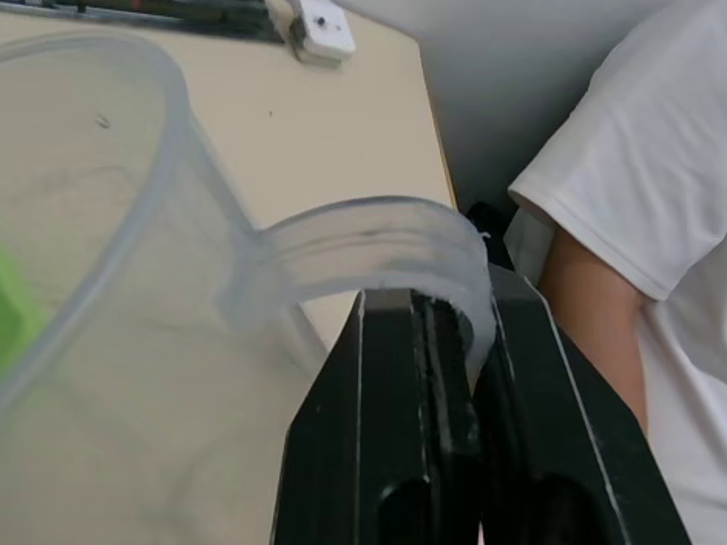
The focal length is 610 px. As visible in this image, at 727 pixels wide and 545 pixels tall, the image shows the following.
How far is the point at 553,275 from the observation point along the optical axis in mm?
530

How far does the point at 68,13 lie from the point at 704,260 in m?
0.542

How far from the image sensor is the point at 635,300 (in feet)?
1.702

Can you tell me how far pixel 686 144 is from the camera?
47.5 cm

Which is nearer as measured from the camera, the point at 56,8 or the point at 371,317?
the point at 371,317

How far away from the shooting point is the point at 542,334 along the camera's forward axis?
0.069 metres

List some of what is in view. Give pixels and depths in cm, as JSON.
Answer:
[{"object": "person", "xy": [701, 193], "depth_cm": 48.2}]

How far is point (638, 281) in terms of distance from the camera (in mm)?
504

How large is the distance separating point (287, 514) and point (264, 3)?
507 millimetres

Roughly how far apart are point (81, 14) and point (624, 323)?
18.97 inches

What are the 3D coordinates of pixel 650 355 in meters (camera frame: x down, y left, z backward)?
(0.078, -0.268, -0.554)

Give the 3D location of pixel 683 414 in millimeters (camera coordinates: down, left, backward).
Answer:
(132, -298, -553)

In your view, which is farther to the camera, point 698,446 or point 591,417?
point 698,446

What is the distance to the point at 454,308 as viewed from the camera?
7.2cm

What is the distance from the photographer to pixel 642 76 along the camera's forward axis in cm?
48.3

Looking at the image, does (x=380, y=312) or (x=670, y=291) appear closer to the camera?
(x=380, y=312)

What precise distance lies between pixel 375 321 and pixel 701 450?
1.969 feet

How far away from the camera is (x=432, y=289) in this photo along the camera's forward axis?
72mm
